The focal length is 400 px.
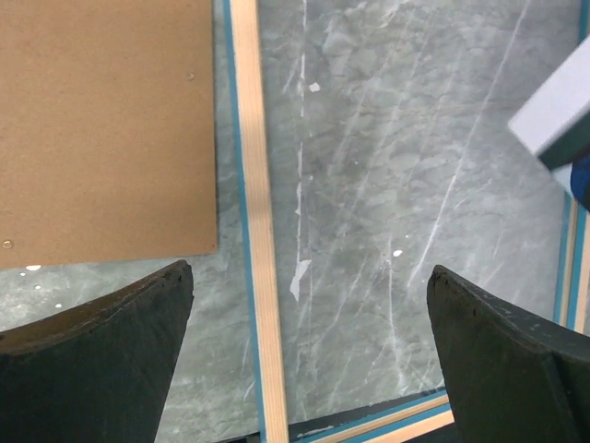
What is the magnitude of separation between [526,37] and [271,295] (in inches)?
11.76

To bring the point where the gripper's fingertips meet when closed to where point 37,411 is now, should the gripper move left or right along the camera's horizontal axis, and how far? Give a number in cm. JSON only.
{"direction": "left", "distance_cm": 5.1}

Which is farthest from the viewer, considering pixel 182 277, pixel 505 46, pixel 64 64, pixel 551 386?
pixel 505 46

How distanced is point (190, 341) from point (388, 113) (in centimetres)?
21.4

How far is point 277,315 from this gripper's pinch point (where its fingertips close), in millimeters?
129

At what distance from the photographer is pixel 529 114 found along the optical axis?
0.204 m

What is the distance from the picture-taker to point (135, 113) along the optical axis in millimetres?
237

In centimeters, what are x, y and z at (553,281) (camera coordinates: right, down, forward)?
(26.6, 6.2, 38.6)

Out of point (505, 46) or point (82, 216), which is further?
point (505, 46)

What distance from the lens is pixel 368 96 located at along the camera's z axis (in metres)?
0.283

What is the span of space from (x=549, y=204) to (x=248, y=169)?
0.299m

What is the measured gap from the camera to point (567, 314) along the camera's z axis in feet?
1.291

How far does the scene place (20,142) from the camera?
0.731ft

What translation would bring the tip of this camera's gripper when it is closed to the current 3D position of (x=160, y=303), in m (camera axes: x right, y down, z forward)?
(-0.046, 0.006, -0.027)

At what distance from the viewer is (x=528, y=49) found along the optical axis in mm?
322

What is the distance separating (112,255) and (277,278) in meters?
0.106

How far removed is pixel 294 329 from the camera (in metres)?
0.298

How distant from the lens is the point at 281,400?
281 mm

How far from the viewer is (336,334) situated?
31.1 cm

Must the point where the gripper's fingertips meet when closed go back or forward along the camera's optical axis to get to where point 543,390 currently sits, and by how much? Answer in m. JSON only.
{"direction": "back", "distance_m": 0.083}

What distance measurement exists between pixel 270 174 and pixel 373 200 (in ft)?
0.273

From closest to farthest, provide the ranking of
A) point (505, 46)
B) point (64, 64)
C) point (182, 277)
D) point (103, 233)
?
1. point (182, 277)
2. point (64, 64)
3. point (103, 233)
4. point (505, 46)

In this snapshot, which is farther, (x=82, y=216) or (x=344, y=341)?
(x=344, y=341)

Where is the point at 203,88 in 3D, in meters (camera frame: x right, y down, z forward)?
(-0.055, -0.080, 0.245)

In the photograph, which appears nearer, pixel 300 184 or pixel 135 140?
pixel 135 140

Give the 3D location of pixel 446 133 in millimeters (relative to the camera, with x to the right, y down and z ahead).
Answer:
(122, -71, 311)
